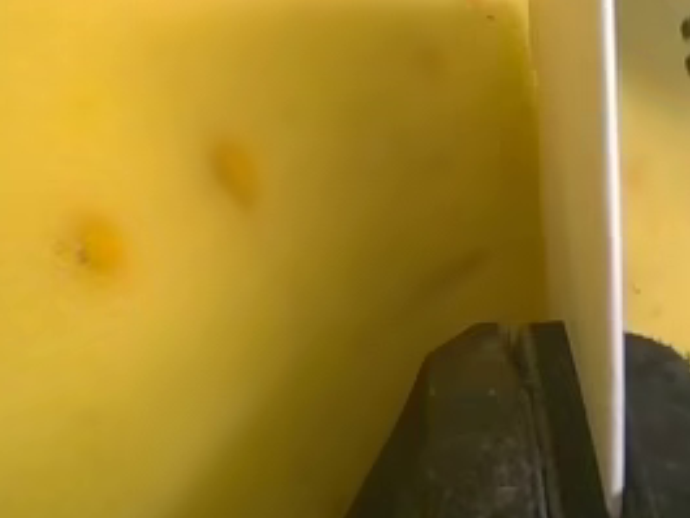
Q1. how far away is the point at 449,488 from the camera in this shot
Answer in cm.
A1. 6.8

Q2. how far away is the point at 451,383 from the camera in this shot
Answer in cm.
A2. 8.1

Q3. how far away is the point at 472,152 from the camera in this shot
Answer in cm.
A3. 11.0

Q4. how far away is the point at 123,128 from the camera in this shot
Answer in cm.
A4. 7.6

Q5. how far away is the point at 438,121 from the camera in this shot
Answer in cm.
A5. 10.6

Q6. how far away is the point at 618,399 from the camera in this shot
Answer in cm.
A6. 6.9

